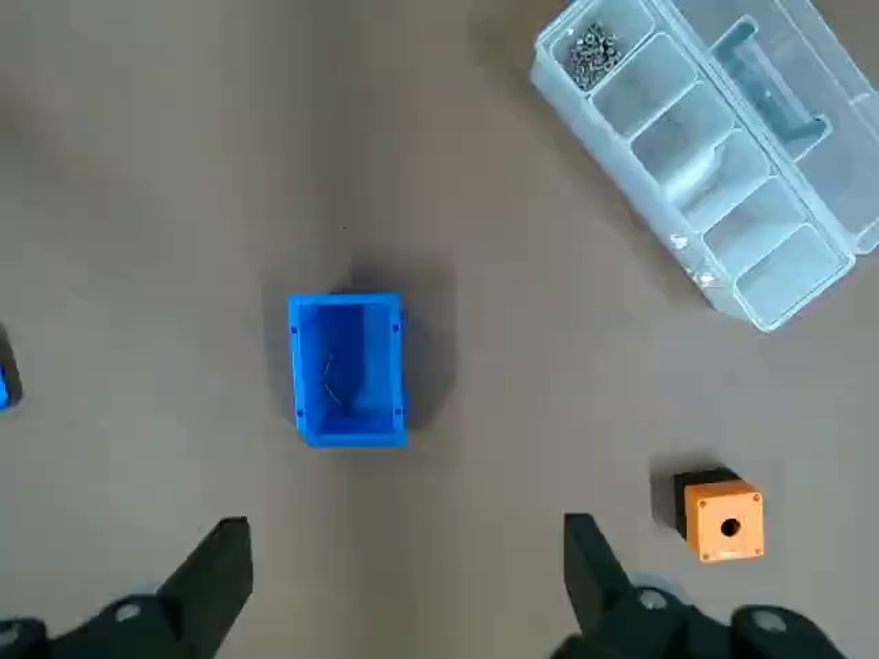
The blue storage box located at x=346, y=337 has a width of 4.4 inches.
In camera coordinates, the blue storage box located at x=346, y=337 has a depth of 24.3 inches.
